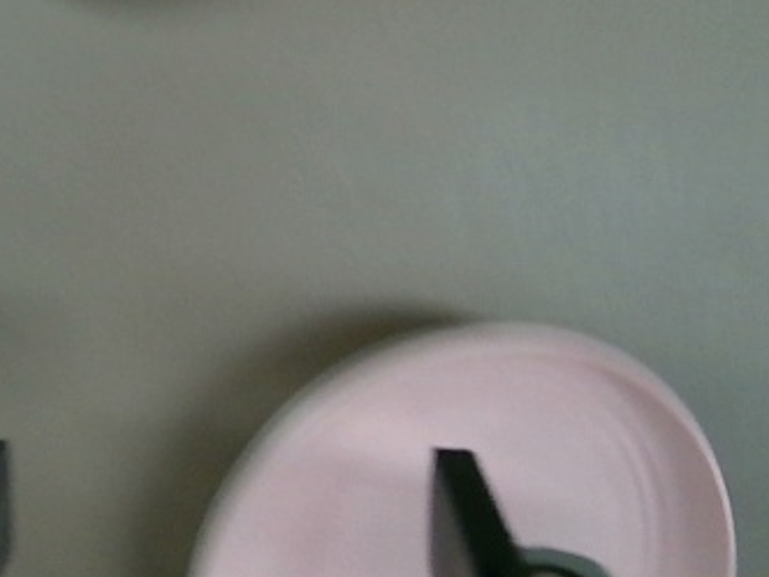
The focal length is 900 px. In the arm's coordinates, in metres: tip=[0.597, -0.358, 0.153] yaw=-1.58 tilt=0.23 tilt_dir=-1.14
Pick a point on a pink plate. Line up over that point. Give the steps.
Pink plate: at (582, 469)
Spot straight below the gripper: (159, 356)
Error right in the picture ≈ 0.146 m
Error up in the picture ≈ -0.045 m
Picture right, in the arm's axes = (cos(yaw), sin(yaw)) = (cos(-1.58), sin(-1.58)) = (-0.009, -1.000)
Picture up, in the arm's axes = (-sin(yaw), cos(yaw)) = (1.000, -0.009)
Move = error right × picture right + error up × picture up = 0.146 × (-0.009, -1.000) + (-0.045) × (1.000, -0.009) = (-0.046, -0.146) m
Target = tip + move = (0.597, -0.358) + (-0.046, -0.146) = (0.551, -0.504) m
Length of the move = √((-0.046)² + (-0.146)²) = 0.153 m
Lined up to begin with (within 0.02 m)? 0.153 ≥ 0.02, so no
